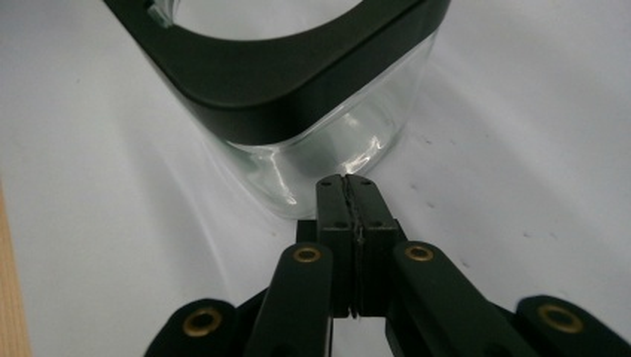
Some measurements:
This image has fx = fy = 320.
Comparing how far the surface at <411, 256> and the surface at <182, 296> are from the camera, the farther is the surface at <182, 296>.
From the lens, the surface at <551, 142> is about fourteen centimetres away.
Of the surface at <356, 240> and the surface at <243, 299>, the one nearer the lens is the surface at <356, 240>.
